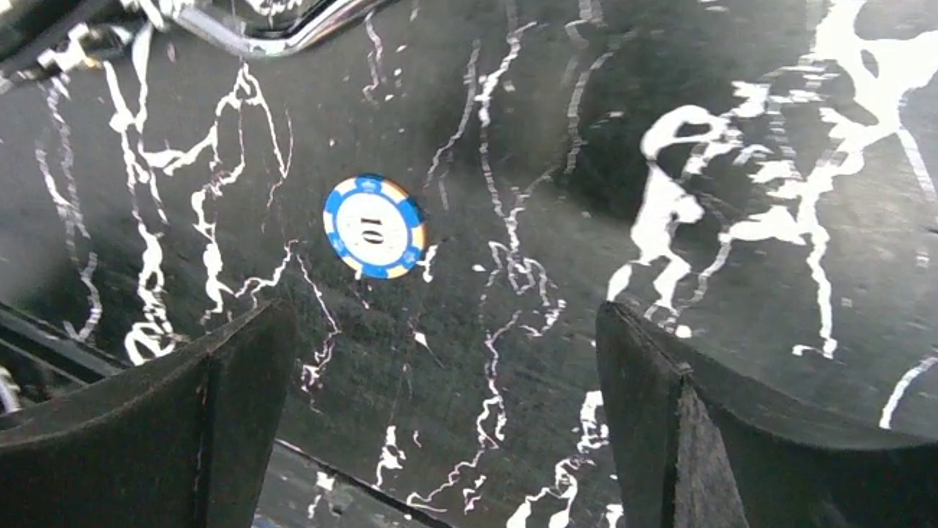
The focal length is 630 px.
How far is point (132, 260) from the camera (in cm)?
28.4
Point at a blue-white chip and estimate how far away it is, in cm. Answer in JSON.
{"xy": [373, 214], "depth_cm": 22.4}
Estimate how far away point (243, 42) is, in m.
0.20
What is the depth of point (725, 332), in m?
0.20
